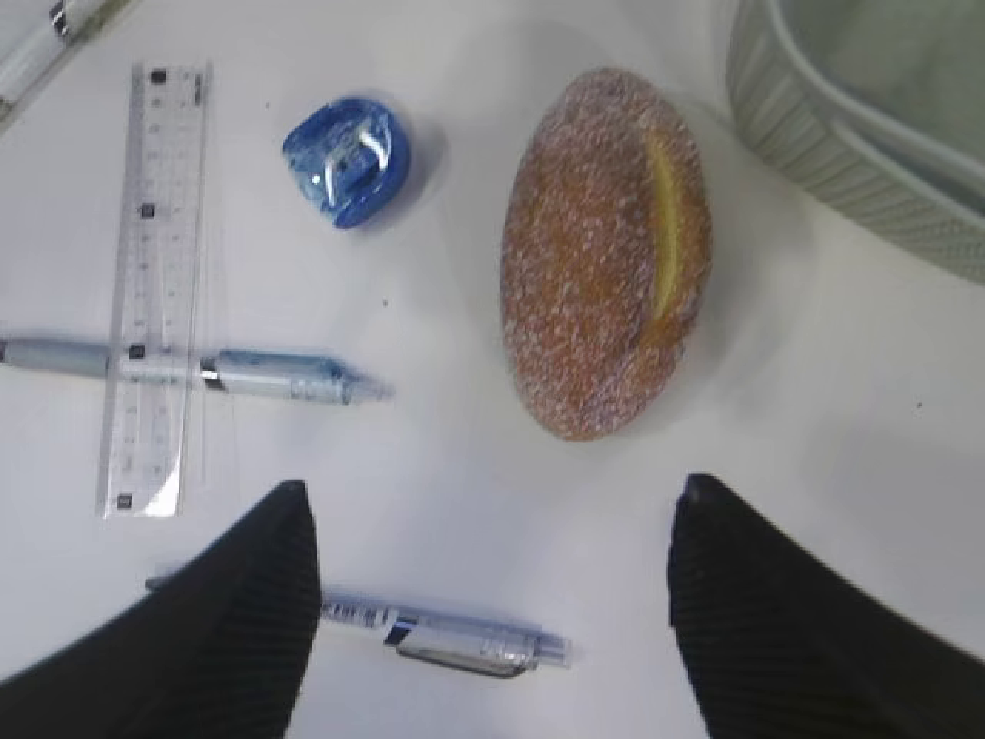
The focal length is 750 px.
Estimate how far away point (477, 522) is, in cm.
26.6
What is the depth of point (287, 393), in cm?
26.5
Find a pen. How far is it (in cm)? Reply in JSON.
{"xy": [202, 371], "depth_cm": 26.8}
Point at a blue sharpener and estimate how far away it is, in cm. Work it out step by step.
Pixel: (350, 159)
Edges: (305, 196), (397, 119)
Apparent span = √((397 - 305)² + (196 - 119)²) = 120 px
Physical span ≈ 4.1 cm
Distance = focal length × physical span / apparent span = 750 × 4.1 / 120 = 25.6 cm
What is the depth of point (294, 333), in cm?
27.4
